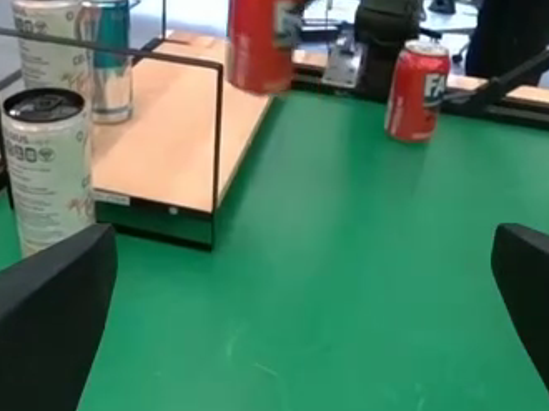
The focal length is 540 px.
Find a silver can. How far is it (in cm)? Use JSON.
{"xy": [45, 117], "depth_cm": 36.0}
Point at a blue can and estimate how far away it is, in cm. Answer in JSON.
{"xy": [102, 5], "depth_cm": 52.0}
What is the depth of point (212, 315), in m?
0.423
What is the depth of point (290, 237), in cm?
51.7
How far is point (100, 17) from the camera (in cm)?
52.5
